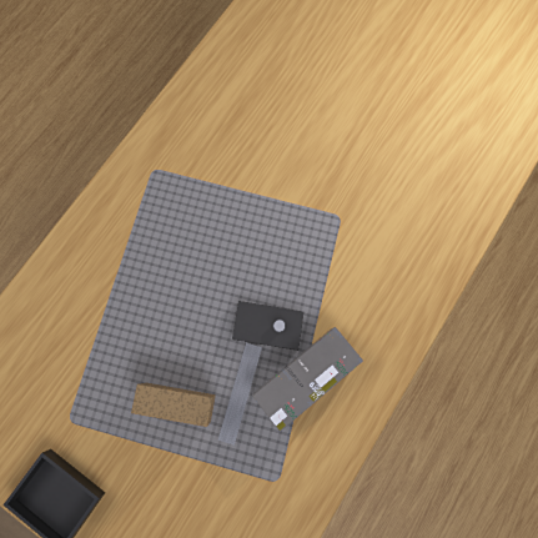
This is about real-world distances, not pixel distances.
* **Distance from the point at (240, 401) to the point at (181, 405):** 9 cm
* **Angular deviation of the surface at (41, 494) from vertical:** 90°
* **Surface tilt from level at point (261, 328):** 0°
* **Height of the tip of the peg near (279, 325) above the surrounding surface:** 1 cm
